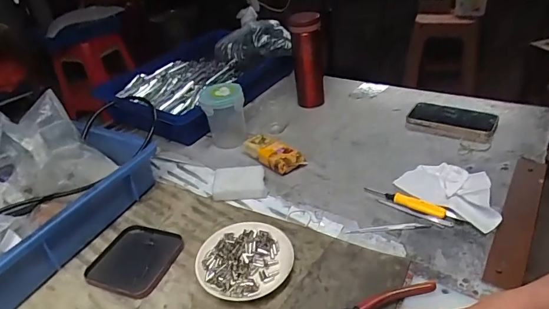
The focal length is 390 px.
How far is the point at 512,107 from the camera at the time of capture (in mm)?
681

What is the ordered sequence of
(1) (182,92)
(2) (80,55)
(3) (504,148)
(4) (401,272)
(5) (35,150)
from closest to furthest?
1. (4) (401,272)
2. (5) (35,150)
3. (3) (504,148)
4. (1) (182,92)
5. (2) (80,55)

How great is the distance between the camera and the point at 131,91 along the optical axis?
811 millimetres

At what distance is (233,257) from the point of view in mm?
478

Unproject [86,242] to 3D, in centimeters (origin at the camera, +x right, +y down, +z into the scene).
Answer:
(-26.9, 12.6, 55.1)

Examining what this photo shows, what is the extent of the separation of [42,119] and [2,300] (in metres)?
0.260

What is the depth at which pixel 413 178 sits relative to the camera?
22.66 inches

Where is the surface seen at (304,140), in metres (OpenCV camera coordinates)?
(0.056, -0.026, 0.713)

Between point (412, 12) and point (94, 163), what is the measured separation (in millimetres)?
1438

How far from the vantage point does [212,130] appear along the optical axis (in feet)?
2.412

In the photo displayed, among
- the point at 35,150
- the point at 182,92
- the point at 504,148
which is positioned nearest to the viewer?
the point at 35,150

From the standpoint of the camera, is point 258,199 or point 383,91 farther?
point 383,91

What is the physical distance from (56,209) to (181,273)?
23.4cm

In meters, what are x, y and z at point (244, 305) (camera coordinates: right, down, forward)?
(-0.034, 0.171, 0.437)

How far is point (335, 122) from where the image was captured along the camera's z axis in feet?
2.360

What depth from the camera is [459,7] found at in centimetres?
131.8

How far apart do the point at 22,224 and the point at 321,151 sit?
46.5 cm

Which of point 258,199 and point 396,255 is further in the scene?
point 258,199

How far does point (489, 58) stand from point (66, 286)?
1.424 m

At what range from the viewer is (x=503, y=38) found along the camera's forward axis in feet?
4.282

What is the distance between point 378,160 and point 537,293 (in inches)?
12.82

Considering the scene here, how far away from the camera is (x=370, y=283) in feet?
1.450

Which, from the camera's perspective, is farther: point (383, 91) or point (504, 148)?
point (383, 91)
